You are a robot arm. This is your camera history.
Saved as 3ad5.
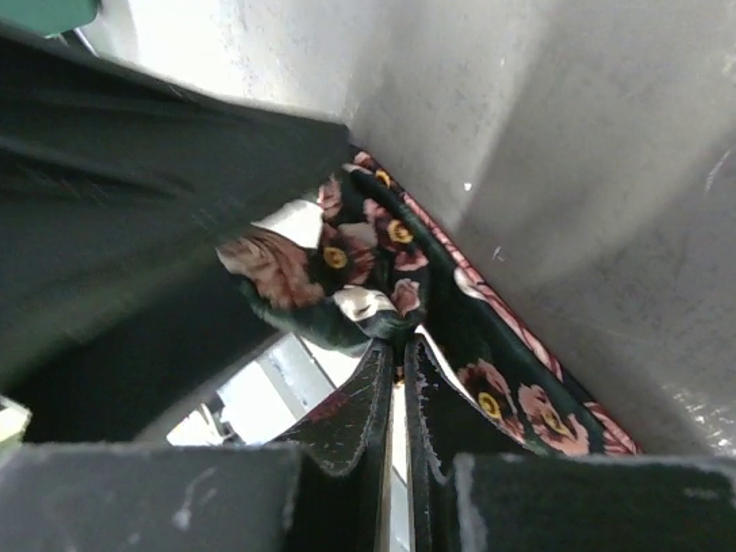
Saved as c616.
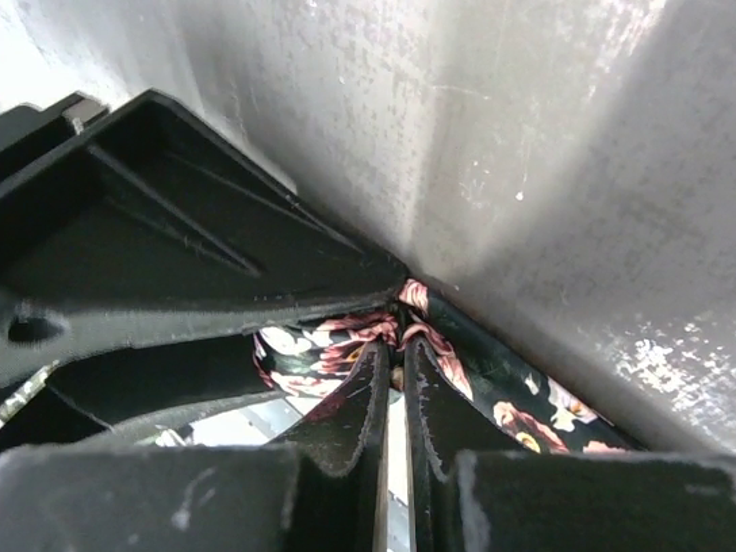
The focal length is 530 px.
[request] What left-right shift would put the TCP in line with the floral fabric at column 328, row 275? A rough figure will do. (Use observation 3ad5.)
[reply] left by 2 centimetres
